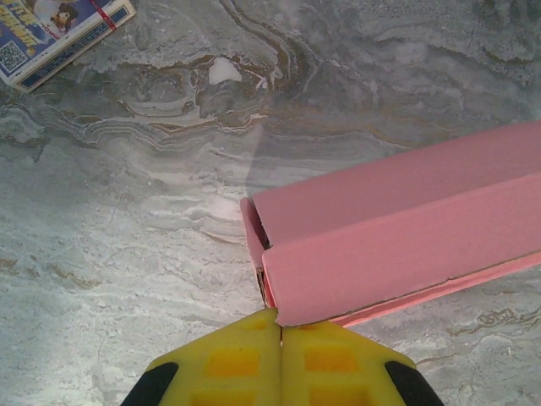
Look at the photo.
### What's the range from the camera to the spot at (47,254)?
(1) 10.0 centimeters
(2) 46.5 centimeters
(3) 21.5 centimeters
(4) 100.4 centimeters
3

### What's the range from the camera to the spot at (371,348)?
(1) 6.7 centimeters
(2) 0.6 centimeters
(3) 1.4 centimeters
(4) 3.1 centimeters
1

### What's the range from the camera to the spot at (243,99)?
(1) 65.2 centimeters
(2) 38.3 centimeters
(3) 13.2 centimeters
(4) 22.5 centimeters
4

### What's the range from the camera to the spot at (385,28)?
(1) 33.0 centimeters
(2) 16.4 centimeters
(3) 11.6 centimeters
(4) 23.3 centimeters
4

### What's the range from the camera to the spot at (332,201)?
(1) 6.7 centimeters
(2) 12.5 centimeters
2

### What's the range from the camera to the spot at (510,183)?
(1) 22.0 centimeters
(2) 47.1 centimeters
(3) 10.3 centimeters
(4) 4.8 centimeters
3

